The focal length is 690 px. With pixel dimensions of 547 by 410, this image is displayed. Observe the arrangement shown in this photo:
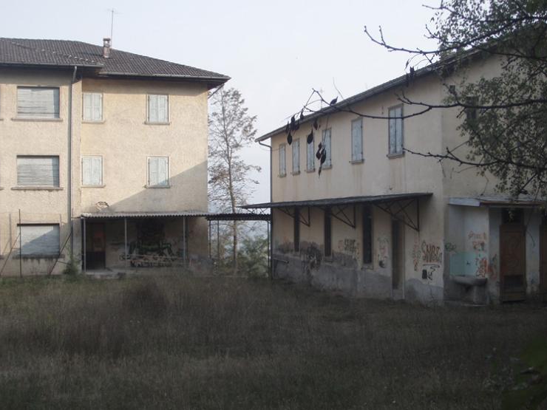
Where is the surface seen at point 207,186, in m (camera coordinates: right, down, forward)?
(-2.97, -0.83, 30.97)

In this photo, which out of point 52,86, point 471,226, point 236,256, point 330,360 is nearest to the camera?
point 330,360

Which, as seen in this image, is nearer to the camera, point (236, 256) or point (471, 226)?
point (471, 226)

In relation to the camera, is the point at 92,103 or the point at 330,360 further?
the point at 92,103

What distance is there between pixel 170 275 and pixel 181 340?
29.4ft

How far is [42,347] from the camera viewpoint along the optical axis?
10.5 m

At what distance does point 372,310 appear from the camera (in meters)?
16.1

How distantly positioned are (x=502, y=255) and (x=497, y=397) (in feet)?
34.2

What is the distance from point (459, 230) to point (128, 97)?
59.0 feet

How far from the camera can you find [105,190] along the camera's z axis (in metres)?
29.8

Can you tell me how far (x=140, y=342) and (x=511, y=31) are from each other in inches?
277

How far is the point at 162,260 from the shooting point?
2980 centimetres

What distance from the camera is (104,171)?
29.9m

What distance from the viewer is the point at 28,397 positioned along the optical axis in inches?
294

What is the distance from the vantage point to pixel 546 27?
6.72 meters

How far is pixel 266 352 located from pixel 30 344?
12.0 ft

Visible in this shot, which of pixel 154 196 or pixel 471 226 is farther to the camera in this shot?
pixel 154 196

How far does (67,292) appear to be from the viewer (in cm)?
1903

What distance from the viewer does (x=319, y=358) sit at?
30.9ft

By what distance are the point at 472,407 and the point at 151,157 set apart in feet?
82.7

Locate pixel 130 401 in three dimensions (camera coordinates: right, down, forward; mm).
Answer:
(-1511, 2077, 7287)

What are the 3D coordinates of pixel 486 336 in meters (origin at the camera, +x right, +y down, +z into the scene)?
(3.34, 2.07, 10.74)

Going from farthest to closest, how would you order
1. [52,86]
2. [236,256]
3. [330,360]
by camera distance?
[236,256], [52,86], [330,360]
